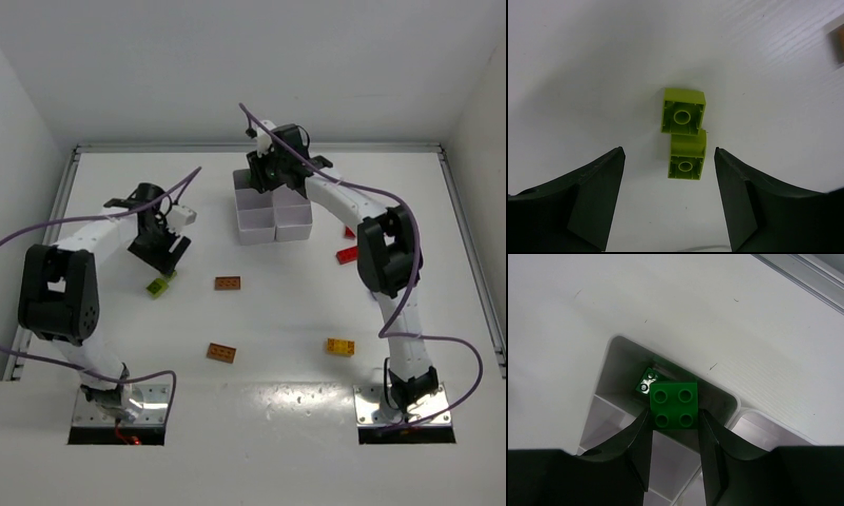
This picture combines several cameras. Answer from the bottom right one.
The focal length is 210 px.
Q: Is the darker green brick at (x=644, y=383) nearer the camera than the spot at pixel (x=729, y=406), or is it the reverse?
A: The spot at pixel (x=729, y=406) is the nearer one.
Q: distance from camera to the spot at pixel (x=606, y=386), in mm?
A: 166mm, roughly.
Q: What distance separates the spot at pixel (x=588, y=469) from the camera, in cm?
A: Looks like 4.4cm.
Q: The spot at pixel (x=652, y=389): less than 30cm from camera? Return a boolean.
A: true
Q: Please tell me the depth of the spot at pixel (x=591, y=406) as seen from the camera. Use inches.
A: I'd say 6.3in.
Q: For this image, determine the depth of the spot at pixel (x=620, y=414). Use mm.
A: About 251mm.
